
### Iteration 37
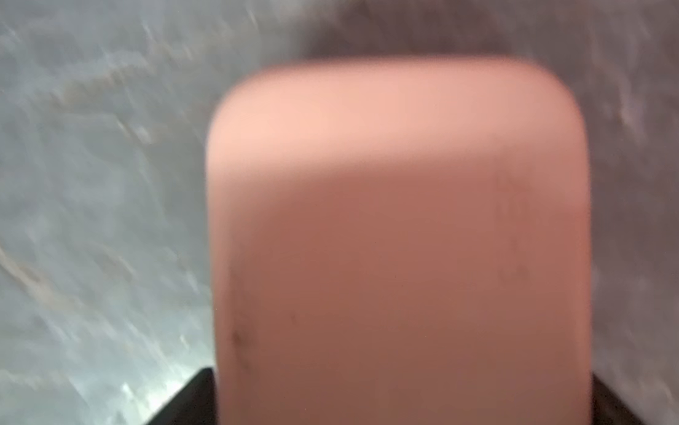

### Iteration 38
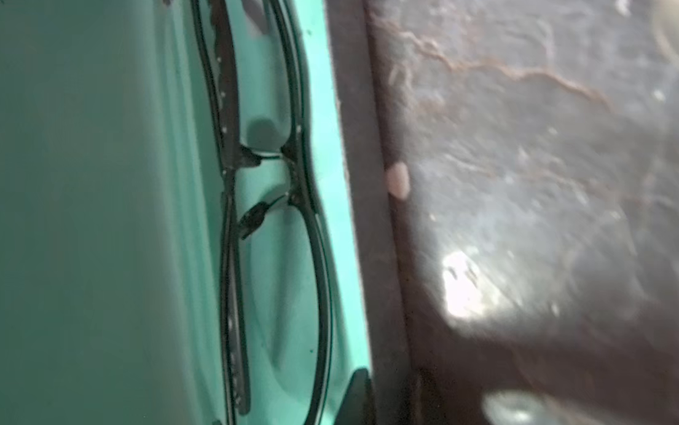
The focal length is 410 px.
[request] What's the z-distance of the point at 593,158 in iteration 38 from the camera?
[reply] 7.0 cm
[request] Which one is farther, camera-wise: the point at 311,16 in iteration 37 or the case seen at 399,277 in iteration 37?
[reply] the point at 311,16 in iteration 37
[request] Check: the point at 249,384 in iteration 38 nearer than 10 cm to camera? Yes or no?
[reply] no
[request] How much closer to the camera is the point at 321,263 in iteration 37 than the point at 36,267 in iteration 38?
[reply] 3.7 cm
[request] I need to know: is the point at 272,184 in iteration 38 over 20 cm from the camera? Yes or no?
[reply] no
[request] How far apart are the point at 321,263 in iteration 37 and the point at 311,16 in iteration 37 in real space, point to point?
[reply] 5.7 cm
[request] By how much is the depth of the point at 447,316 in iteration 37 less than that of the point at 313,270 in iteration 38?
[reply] 4.4 cm
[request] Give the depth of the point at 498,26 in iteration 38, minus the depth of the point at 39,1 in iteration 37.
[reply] -2.9 cm
